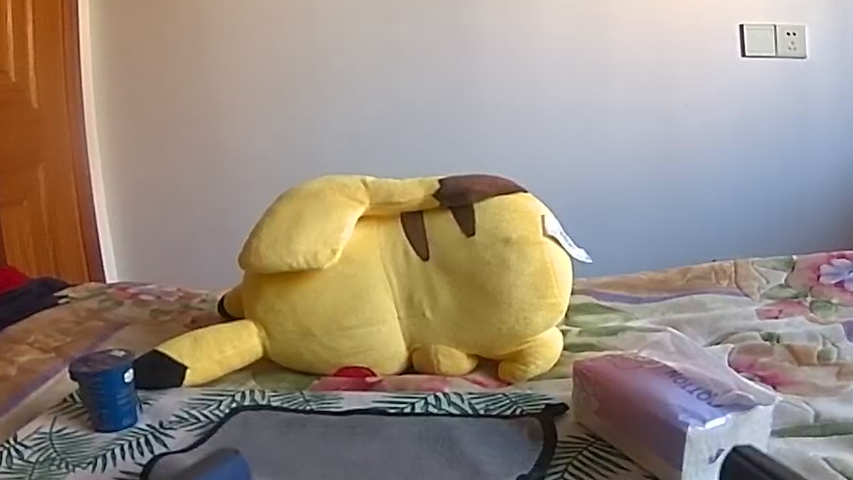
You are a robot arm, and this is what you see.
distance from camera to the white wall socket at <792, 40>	1.543 m
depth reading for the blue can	0.574 m
